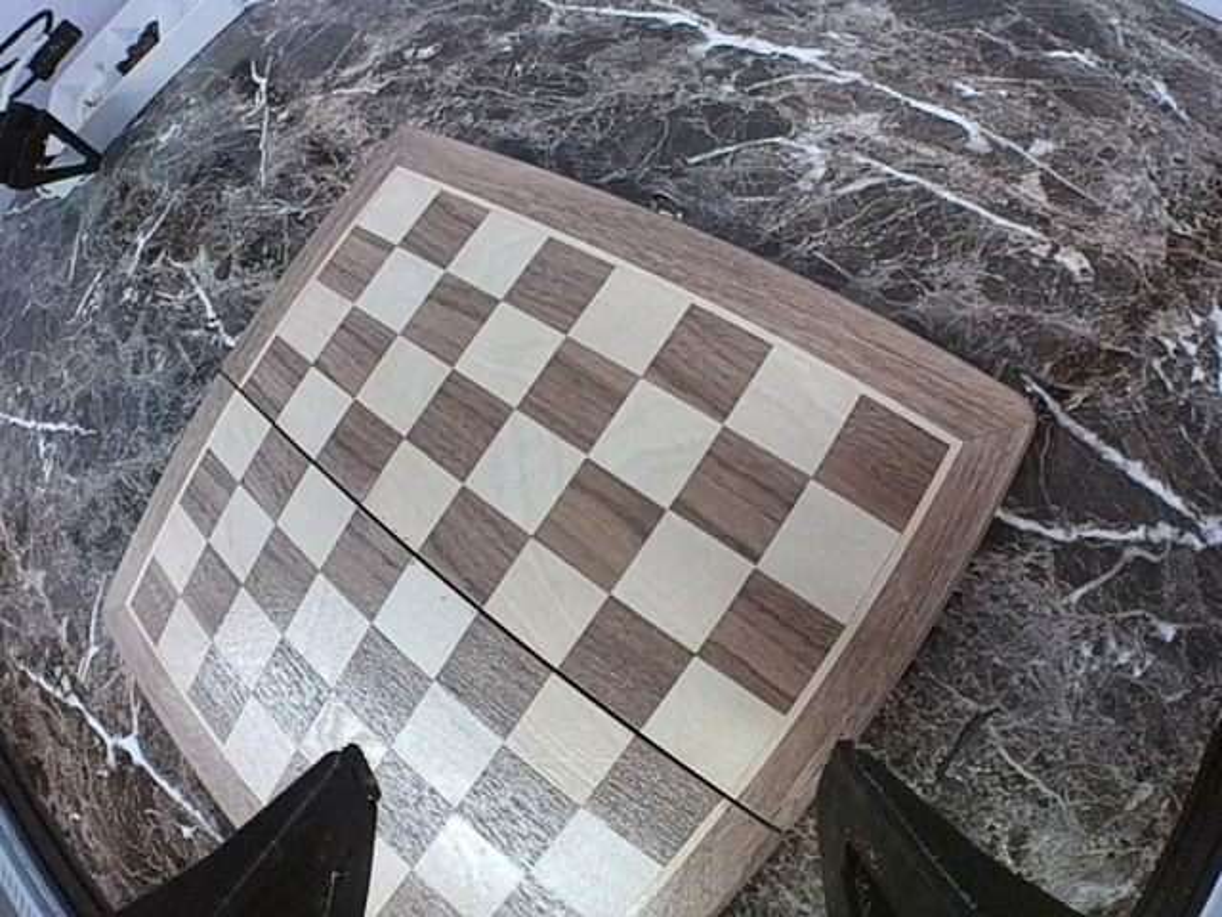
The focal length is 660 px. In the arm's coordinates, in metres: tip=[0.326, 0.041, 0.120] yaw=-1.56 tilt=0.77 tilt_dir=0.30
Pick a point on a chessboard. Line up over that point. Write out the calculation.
Chessboard: at (562, 507)
Spot straight below the gripper: (679, 728)
Error right in the image ≈ -0.034 m
Error up in the image ≈ 0.066 m
Image right, in the arm's axes = (cos(yaw), sin(yaw)) = (cos(-1.56), sin(-1.56)) = (0.011, -1.000)
Image up, in the arm's axes = (-sin(yaw), cos(yaw)) = (1.000, 0.011)
Move = error right × image right + error up × image up = -0.034 × (0.011, -1.000) + 0.066 × (1.000, 0.011) = (0.066, 0.035) m
New position = tip + move = (0.326, 0.041) + (0.066, 0.035) = (0.392, 0.076) m
Length of the move = √(0.066² + 0.035²) = 0.075 m
Lined up before the move (within 0.02 m)? 0.075 ≥ 0.02, so no
